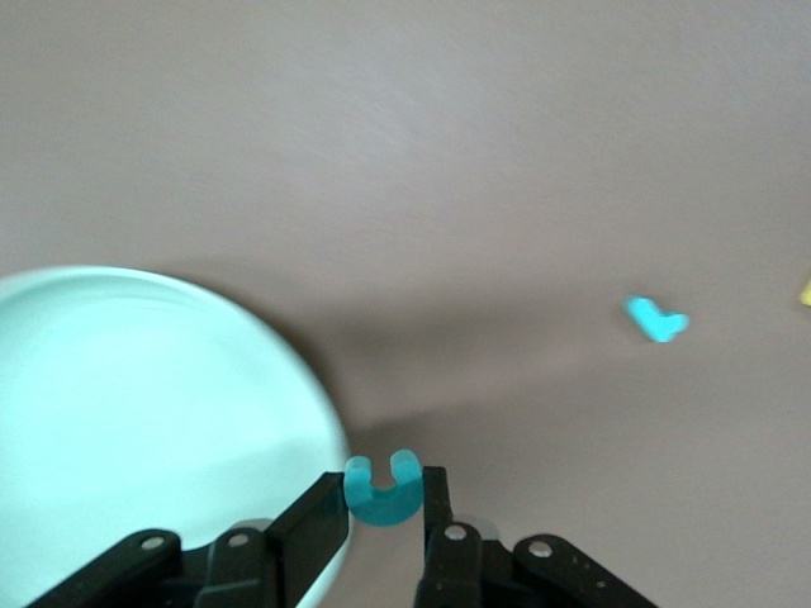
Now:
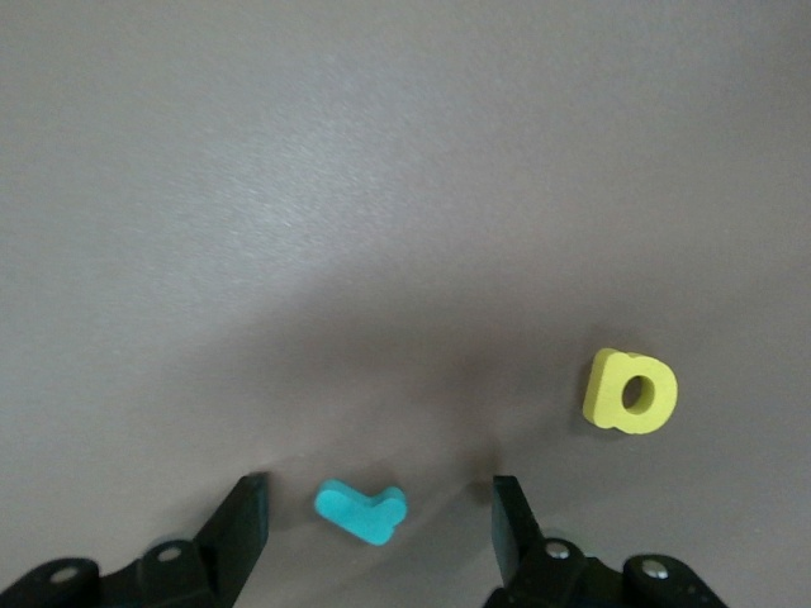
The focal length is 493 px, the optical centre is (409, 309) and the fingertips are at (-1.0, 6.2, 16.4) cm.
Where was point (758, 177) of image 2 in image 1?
out of view
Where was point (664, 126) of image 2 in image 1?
out of view
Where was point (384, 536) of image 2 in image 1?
[666, 337]
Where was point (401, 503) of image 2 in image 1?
[683, 318]
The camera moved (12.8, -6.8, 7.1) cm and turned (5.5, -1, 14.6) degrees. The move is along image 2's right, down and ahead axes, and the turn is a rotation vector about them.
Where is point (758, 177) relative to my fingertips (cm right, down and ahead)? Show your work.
Same point in image 1: out of view, so can't triangulate
Depth ≈ 15.1 cm
Right of the camera = (x - centre x) * depth / focal length = (758 - 409) * 15.1 / 493 = 10.7 cm
Down from the camera = (y - centre y) * depth / focal length = (177 - 309) * 15.1 / 493 = -4.0 cm
Offset = (right, down, depth) - fingertips = (10.7, -4.0, 15.1) - (-1.0, 6.2, 16.4) = (11.7, -10.2, -1.3) cm
If I closed now, would that point be between the fingertips? no
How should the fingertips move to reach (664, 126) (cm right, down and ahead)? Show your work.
Same point in image 1: out of view, so can't triangulate
Depth ≈ 14.9 cm
Right of the camera = (x - centre x) * depth / focal length = (664 - 409) * 14.9 / 493 = 7.7 cm
Down from the camera = (y - centre y) * depth / focal length = (126 - 309) * 14.9 / 493 = -5.5 cm
Offset = (right, down, depth) - fingertips = (7.7, -5.5, 14.9) - (-1.0, 6.2, 16.4) = (8.7, -11.7, -1.5) cm
If I closed now, would that point be between the fingertips? no
